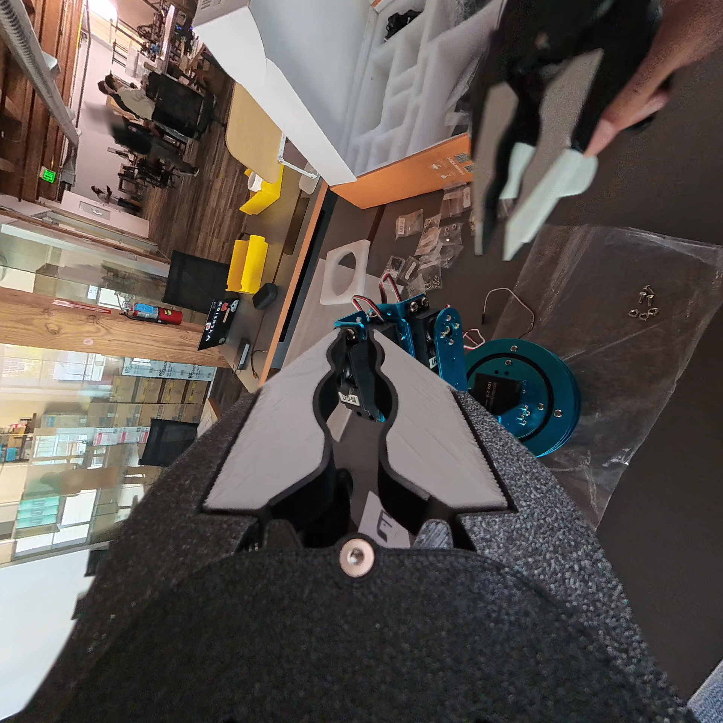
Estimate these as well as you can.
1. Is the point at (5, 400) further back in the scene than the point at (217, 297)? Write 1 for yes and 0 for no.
1
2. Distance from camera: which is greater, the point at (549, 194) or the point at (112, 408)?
point at (112, 408)
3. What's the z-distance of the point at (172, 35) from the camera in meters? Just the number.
4.92
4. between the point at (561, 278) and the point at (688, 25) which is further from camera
point at (561, 278)
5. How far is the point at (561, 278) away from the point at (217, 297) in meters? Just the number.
2.77
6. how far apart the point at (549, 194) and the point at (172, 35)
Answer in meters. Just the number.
7.70
